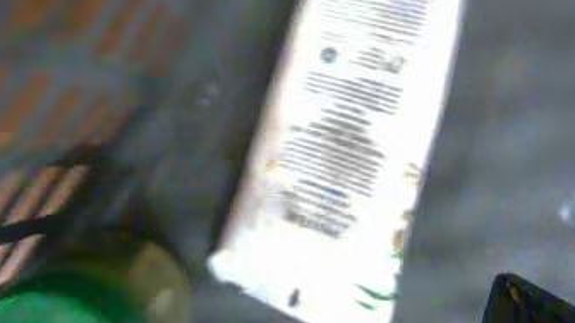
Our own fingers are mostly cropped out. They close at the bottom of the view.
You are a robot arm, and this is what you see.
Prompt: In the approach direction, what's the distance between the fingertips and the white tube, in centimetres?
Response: 11.6 centimeters

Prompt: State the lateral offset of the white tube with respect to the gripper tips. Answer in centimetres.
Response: right 5.3 centimeters

